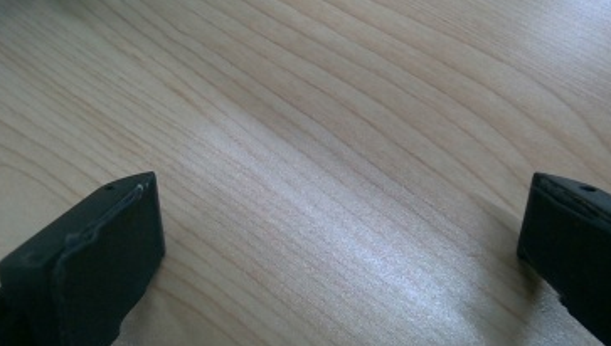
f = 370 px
Operator: Could you tell me how far apart pixel (x=524, y=120) and pixel (x=556, y=284) really are, in inches?
Robot: 2.4
Operator: At what distance from the camera does pixel (x=556, y=284) appear, in inches?
Robot: 2.9
Operator: What depth does the camera see pixel (x=69, y=9) at, in inches?
Robot: 5.4
Operator: Could you estimate how far pixel (x=17, y=56) is from the camera, in inches?
Robot: 5.0
